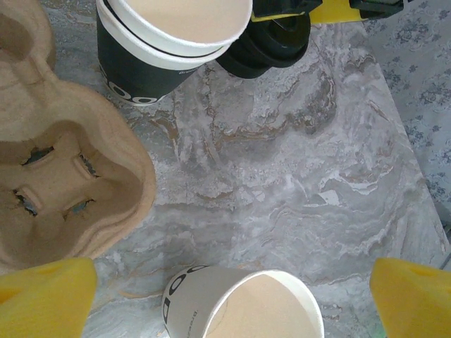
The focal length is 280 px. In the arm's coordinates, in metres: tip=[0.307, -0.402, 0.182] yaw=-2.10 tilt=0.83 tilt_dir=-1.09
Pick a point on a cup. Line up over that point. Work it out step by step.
Cup: pixel (210, 302)
Spot straight below the gripper: (136, 249)
Offset right in the picture ≈ 0.024 m
Offset up in the picture ≈ -0.024 m
Picture right, in the arm's axes = (cos(yaw), sin(yaw)) = (cos(-2.10), sin(-2.10)) = (-0.505, -0.863)
Picture up, in the arm's axes = (-sin(yaw), cos(yaw)) = (0.863, -0.505)
Move = offset right · picture right + offset up · picture up = 0.024 · (-0.505, -0.863) + (-0.024) · (0.863, -0.505) = (-0.033, -0.009) m
New position = tip + move = (0.307, -0.402) + (-0.033, -0.009) = (0.274, -0.411) m
Length of the move = √((-0.033)² + (-0.009)²) = 0.034 m
Lined up before moving (within 0.02 m)? 0.034 ≥ 0.02, so no
